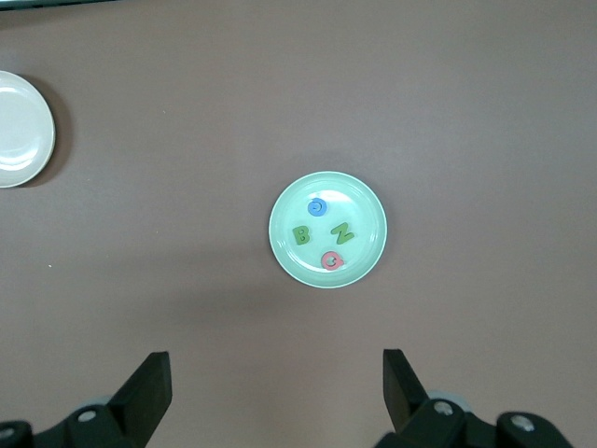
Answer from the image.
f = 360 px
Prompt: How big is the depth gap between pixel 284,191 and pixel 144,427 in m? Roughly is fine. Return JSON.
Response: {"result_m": 0.48}

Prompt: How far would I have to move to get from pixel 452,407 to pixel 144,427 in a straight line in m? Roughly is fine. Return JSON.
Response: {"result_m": 0.10}

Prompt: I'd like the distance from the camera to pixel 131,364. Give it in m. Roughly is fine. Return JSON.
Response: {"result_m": 0.67}

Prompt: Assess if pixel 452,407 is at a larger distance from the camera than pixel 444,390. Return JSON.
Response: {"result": false}

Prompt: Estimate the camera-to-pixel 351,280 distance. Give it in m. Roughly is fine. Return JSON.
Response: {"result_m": 0.61}

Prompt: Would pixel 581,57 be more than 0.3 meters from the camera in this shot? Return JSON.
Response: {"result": true}

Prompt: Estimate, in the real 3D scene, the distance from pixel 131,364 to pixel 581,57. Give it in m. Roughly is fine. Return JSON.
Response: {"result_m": 0.95}

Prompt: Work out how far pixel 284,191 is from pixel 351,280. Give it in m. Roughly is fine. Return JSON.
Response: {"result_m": 0.19}

